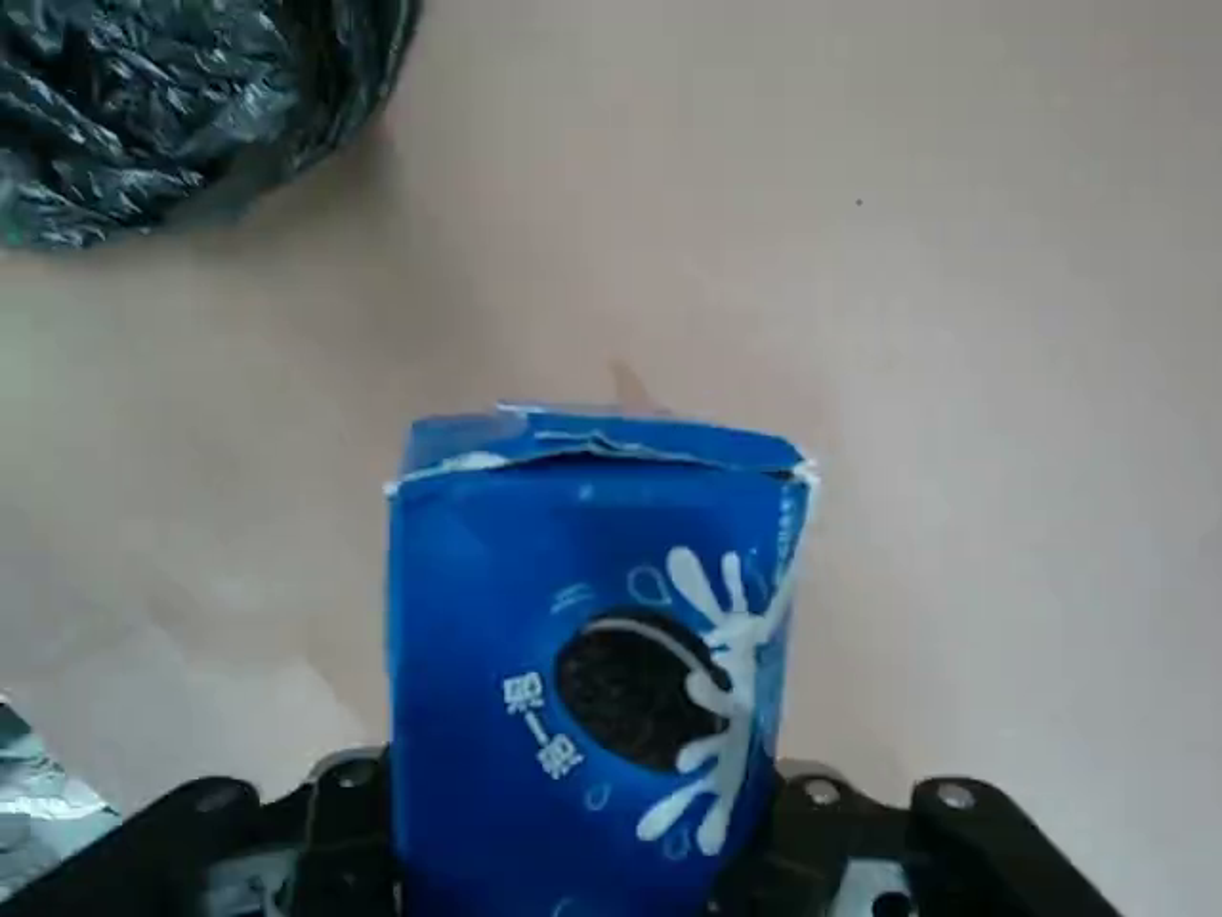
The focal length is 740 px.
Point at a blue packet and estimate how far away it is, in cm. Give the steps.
Location: (592, 564)
Edge pixels: (388, 661), (783, 661)
Apparent span = 783 - 388 = 395 px
Physical span ≈ 4.6 cm
Distance from the camera = focal length · physical span / apparent span = 740 · 4.6 / 395 = 8.6 cm
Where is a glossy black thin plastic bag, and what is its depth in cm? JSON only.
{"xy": [155, 113], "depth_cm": 45.1}
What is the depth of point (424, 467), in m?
0.081
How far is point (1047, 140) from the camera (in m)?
0.425
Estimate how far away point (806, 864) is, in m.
0.095
